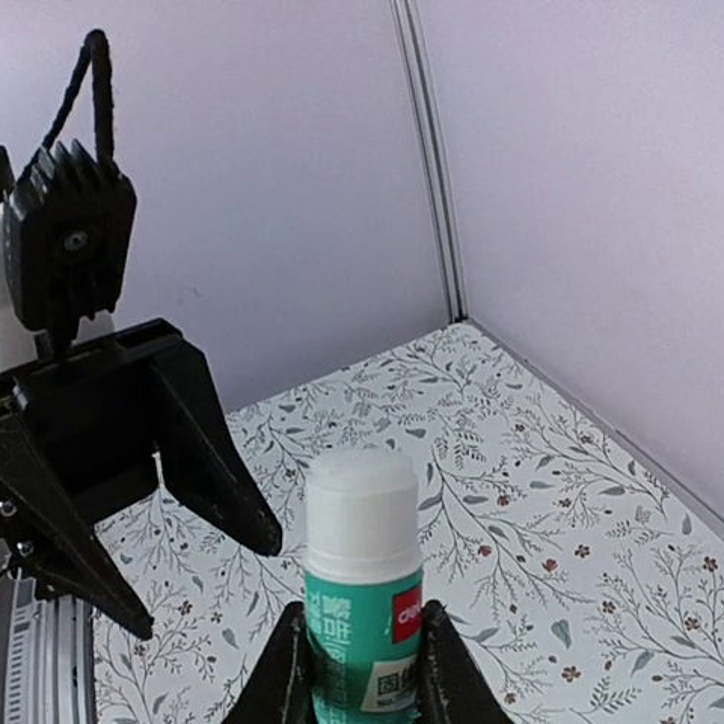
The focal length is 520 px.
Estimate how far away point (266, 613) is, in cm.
51.7
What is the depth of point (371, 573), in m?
0.07
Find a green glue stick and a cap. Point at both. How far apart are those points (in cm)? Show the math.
Green glue stick: pixel (364, 557), depth ≈ 7.1 cm
Cap: pixel (361, 490), depth ≈ 7.2 cm
Difference across the image ≈ 1.0 cm
Depth difference = 7.2 - 7.1 = 0.1 cm
Total distance = √(difference across the image² + depth difference²) = √(1.0² + 0.1²) = 1.0 cm
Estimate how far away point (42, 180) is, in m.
0.11
